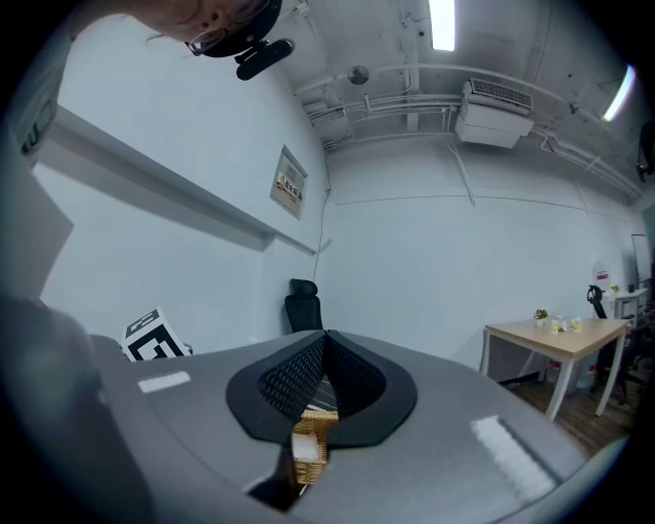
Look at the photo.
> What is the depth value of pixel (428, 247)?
The depth is 137.7 cm.
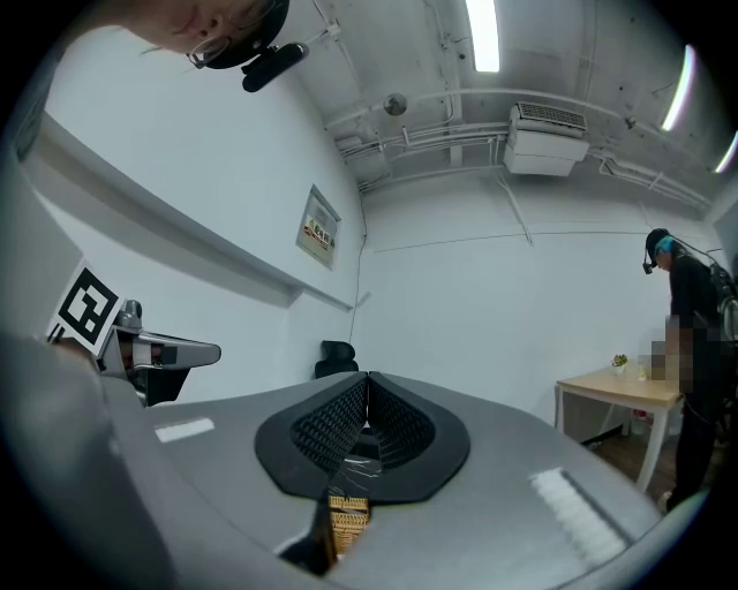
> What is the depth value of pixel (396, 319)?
The depth is 153.3 cm.
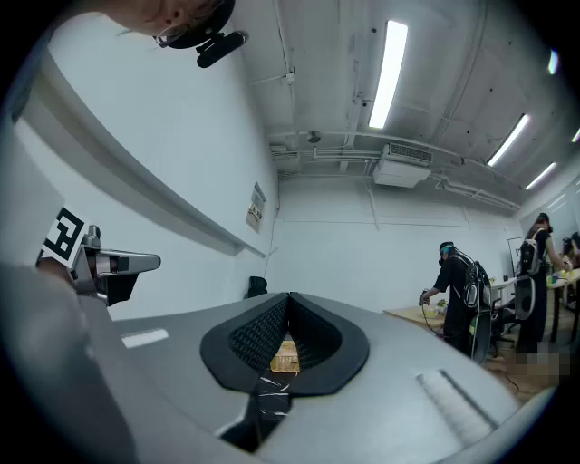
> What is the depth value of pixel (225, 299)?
The depth is 120.8 cm.
